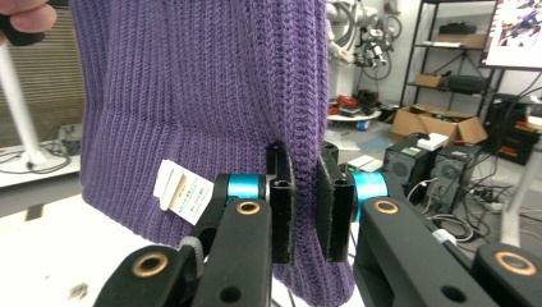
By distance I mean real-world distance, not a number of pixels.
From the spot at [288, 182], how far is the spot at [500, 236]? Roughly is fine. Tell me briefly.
Around 177 cm, point to point.

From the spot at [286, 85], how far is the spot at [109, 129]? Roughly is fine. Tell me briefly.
Around 15 cm, point to point.

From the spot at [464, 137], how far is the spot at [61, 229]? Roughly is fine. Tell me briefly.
Around 254 cm, point to point.

